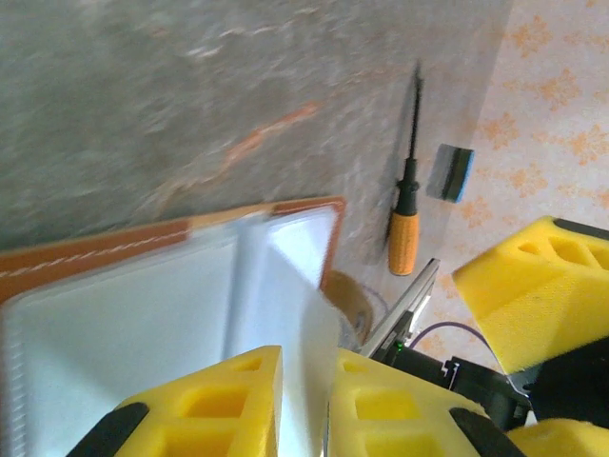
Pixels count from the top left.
Find the distance between the point at column 542, row 247 and the camera.
Answer:
10.4 cm
How far are the point at column 267, row 398 and the point at column 542, row 247 from each other?
Answer:
8.7 cm
Estimate the distance from the camera to the point at column 267, row 398.
Answer:
6.8 cm
From where this photo was taken, how far away is the point at column 129, row 61?
Answer:
7.5 cm
So how far away from us is the point at column 275, row 15 in this picture?
Answer:
10.8 cm
Say the depth of the point at column 172, row 88.
Answer:
8.6 cm
